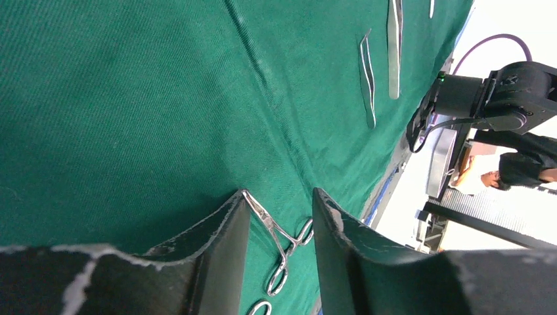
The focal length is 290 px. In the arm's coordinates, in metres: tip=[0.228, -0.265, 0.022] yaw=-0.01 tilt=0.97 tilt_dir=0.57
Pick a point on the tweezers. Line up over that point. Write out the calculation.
Tweezers: pixel (368, 80)
Spot straight below the gripper: (259, 185)
Gap right in the image ≈ 0.126 m
Gap up in the image ≈ 0.042 m
Image right, in the arm's axes = (cos(yaw), sin(yaw)) = (cos(-0.01), sin(-0.01)) = (1.000, -0.010)
Image up, in the arm's axes = (-sin(yaw), cos(yaw)) = (0.010, 1.000)
Move = gap right × image right + gap up × image up = 0.126 × (1.000, -0.010) + 0.042 × (0.010, 1.000) = (0.126, 0.041) m
Goal = tip + move = (0.228, -0.265) + (0.126, 0.041) = (0.354, -0.224) m
Length of the move = √(0.126² + 0.041²) = 0.133 m
Already lined up (within 0.02 m)? 0.133 ≥ 0.02, so no
